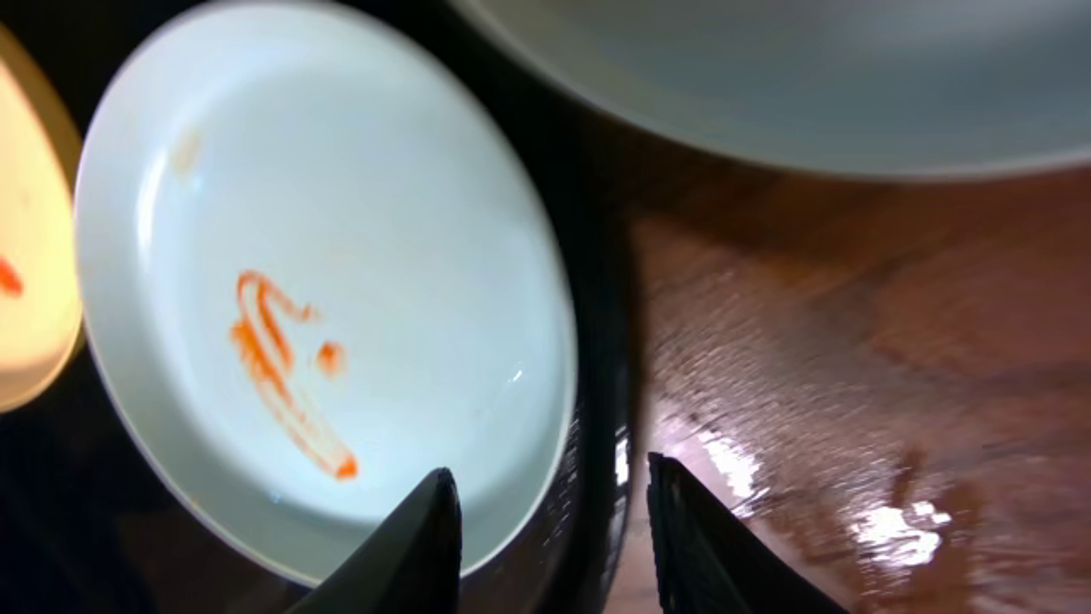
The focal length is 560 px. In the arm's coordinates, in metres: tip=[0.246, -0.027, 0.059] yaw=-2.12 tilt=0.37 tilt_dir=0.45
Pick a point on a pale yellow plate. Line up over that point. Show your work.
Pale yellow plate: at (28, 261)
Spot straight below the gripper: (617, 374)
Error right in the image ≈ -0.245 m
Error up in the image ≈ 0.021 m
Image right, in the arm's axes = (cos(yaw), sin(yaw)) = (cos(-2.12), sin(-2.12)) = (-0.522, -0.853)
Image up, in the arm's axes = (-sin(yaw), cos(yaw)) = (0.853, -0.522)
Move = error right × image right + error up × image up = -0.245 × (-0.522, -0.853) + 0.021 × (0.853, -0.522) = (0.146, 0.198) m
New position = tip + move = (0.246, -0.027) + (0.146, 0.198) = (0.392, 0.171) m
Length of the move = √(0.146² + 0.198²) = 0.246 m
Already lined up (within 0.02 m)? 0.246 ≥ 0.02, so no
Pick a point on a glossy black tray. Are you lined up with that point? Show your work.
Glossy black tray: at (551, 573)
Spot straight below the gripper: (617, 374)
Error right in the image ≈ -0.019 m
Error up in the image ≈ -0.070 m
Image right, in the arm's axes = (cos(yaw), sin(yaw)) = (cos(-2.12), sin(-2.12)) = (-0.522, -0.853)
Image up, in the arm's axes = (-sin(yaw), cos(yaw)) = (0.853, -0.522)
Move = error right × image right + error up × image up = -0.019 × (-0.522, -0.853) + (-0.070) × (0.853, -0.522) = (-0.050, 0.053) m
New position = tip + move = (0.246, -0.027) + (-0.050, 0.053) = (0.196, 0.026) m
Length of the move = √((-0.050)² + 0.053²) = 0.073 m
Lined up (within 0.02 m)? 0.073 ≥ 0.02, so no
